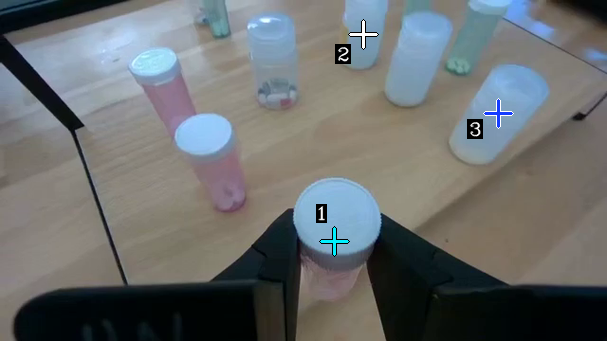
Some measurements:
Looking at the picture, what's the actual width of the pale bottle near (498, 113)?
3.4 centimeters
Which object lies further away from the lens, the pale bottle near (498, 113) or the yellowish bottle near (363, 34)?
The yellowish bottle
